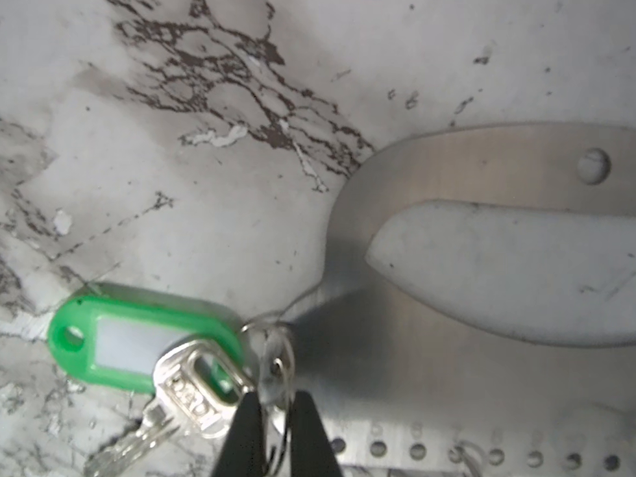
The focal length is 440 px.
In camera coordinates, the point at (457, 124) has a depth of 105mm.
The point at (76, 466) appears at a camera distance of 121mm.
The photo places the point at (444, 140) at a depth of 106mm.
